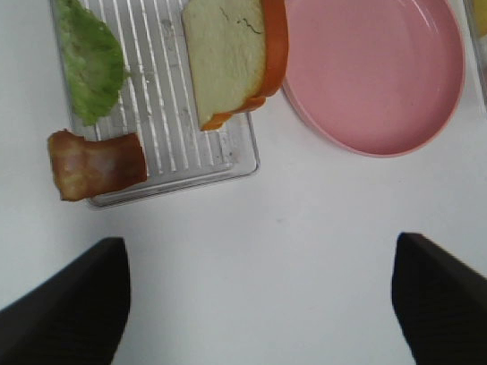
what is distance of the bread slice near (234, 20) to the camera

0.306 meters.

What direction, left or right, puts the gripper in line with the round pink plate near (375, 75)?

Right.

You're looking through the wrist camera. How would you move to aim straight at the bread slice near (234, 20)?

Left by 0.014 meters, up by 0.048 meters.

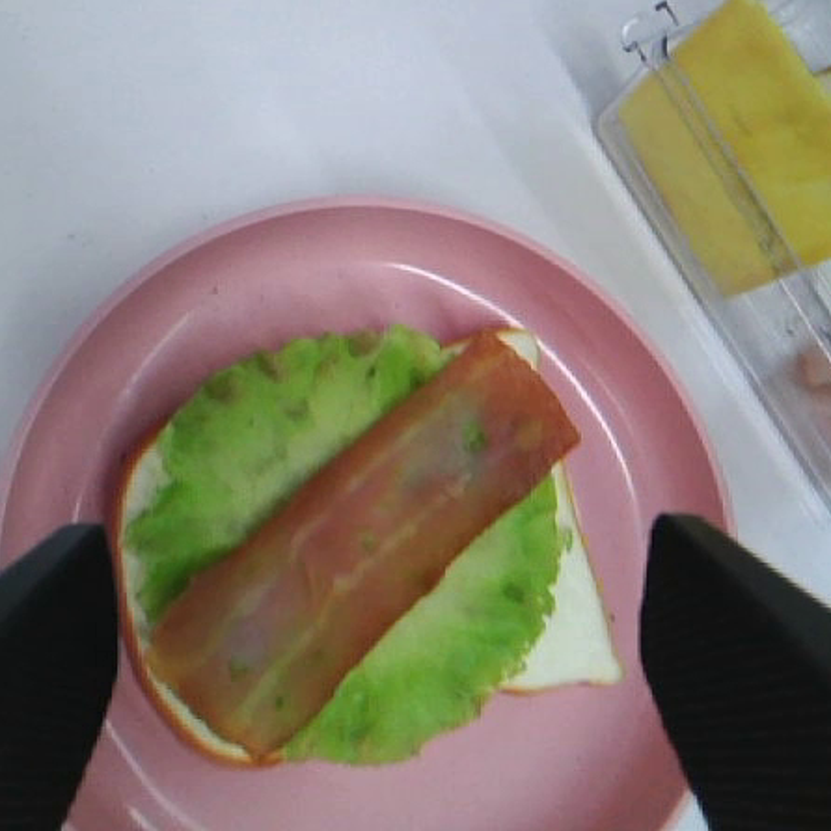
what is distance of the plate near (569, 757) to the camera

0.272 meters.

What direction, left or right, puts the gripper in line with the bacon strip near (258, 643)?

Left.

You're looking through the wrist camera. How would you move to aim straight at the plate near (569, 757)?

Right by 0.058 meters, down by 0.138 meters.

